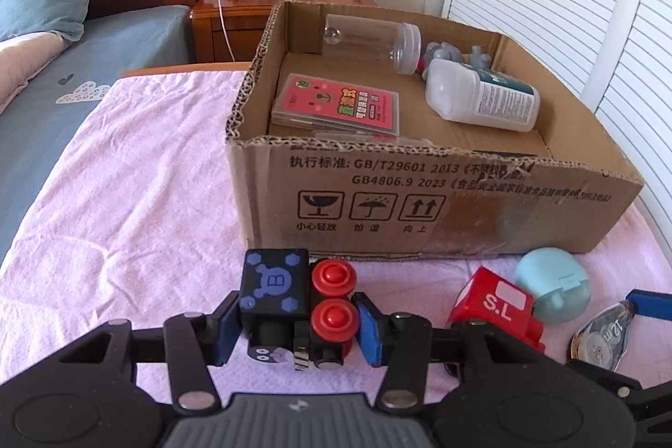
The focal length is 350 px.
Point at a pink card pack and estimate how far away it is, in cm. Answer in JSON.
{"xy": [338, 105], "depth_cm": 23.3}
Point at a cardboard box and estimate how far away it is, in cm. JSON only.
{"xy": [440, 193], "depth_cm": 14.6}
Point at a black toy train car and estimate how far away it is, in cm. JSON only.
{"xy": [274, 285], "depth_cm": 13.5}
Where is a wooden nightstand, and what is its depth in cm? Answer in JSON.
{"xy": [255, 9], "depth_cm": 69.8}
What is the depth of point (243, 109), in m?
0.146
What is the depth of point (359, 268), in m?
0.184
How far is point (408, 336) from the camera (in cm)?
8.5
